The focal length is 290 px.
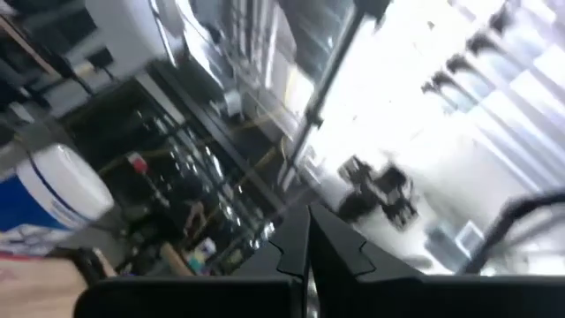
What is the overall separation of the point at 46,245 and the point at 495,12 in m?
2.418

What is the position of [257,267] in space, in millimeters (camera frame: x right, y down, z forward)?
(-6, 23, 61)

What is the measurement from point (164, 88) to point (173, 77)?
24.7 centimetres

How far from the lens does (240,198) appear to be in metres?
4.394

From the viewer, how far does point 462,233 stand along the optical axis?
3140 millimetres

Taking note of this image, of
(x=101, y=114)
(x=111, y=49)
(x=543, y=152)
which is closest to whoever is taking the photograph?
(x=543, y=152)

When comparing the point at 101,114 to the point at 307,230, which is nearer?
the point at 307,230

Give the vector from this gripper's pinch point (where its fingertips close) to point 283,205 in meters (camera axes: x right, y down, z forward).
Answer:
(-0.019, 0.649, 4.302)

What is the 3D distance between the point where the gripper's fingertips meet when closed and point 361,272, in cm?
5.1

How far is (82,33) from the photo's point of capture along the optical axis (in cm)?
352.4

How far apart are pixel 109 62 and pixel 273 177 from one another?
2.879 metres

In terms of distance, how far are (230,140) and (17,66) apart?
2699 mm

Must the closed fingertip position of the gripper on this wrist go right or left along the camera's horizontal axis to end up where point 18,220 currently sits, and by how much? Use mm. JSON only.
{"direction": "left", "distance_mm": 309}

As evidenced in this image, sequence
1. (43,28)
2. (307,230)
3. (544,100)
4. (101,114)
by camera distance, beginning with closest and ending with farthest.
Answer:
(307,230) < (544,100) < (43,28) < (101,114)

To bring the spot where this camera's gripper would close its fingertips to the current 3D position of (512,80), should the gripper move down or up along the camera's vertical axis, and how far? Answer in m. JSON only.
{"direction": "up", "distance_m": 0.593}

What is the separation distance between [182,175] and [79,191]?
428.2 centimetres

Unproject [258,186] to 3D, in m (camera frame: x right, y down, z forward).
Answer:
(-0.412, 0.391, 4.509)

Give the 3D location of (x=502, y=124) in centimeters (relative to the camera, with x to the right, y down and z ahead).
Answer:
(171.6, -29.7, 222.2)

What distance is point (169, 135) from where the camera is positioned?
4.582m

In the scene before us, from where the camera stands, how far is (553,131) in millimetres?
2038

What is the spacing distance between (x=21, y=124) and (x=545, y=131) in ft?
17.684

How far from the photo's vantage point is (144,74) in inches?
184.34

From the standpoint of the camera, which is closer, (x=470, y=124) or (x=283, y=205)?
(x=470, y=124)

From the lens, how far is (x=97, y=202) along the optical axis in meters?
0.367

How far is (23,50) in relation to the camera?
9.669ft

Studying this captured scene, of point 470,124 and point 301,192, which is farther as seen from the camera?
point 301,192

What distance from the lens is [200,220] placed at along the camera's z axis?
13.498 ft
